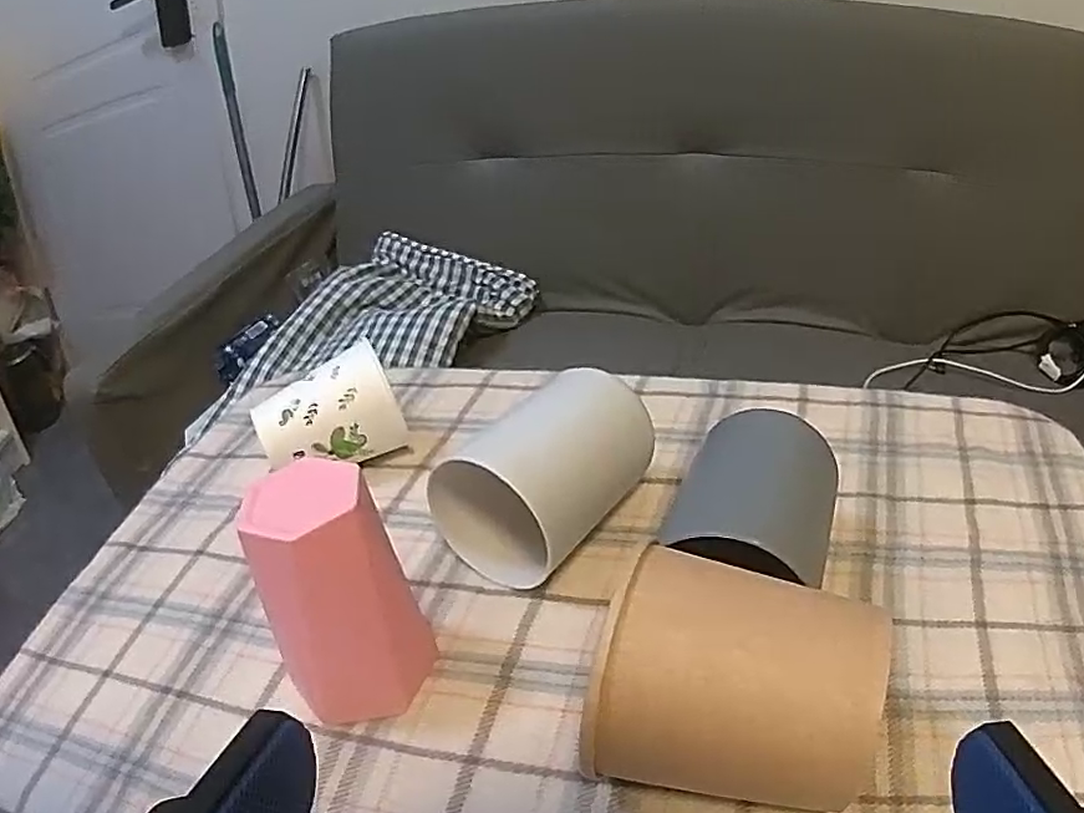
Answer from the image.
Taking the pink hexagonal cup at (334, 592) as the reference point, is the dark grey cup at (757, 492) to the right or to the left in the picture?
right

In this photo, which way must the brown paper cup at (738, 681) travel vertically to reach the light grey cup at (545, 473): up or down?
up

Compared with 50 mm, is the light grey cup at (545, 473) wider? Reply YES or NO.
YES

To place the pink hexagonal cup at (334, 592) at the light grey cup at (545, 473), which direction across the image would it travel, left or right?
right

Would the white leaf-print cup at (330, 420) need to be nudged right or left to be horizontally centred in the image?
right

Which way, left or right, should the brown paper cup at (738, 681) be dragged across the image to reach the pink hexagonal cup at (334, 592)?
left

in the photo, does the pink hexagonal cup at (334, 592) have to go down or up to get to the white leaf-print cup at (330, 420)?
up

